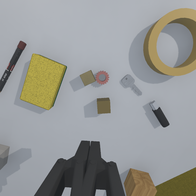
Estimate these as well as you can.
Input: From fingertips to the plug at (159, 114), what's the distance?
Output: Around 16.6 cm
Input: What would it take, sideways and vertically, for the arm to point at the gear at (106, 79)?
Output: Right: 1.9 cm, then up: 6.7 cm
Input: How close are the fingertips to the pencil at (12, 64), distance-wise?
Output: Around 20.5 cm
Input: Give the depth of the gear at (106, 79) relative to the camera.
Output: Around 23.3 cm
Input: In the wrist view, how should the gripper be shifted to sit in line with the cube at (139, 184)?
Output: Right: 8.7 cm, then down: 13.6 cm
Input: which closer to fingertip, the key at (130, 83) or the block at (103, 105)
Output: The block
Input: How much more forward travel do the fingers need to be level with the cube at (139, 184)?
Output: Around 8.7 cm
